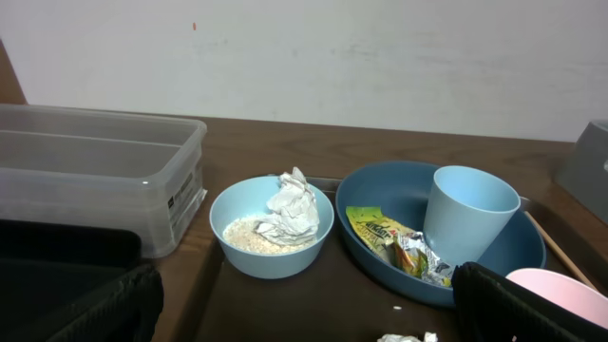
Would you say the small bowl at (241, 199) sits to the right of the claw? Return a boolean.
false
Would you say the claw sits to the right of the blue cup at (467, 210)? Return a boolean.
false
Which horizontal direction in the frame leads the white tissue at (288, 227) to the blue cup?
right
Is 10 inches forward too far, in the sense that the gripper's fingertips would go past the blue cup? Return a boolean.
true
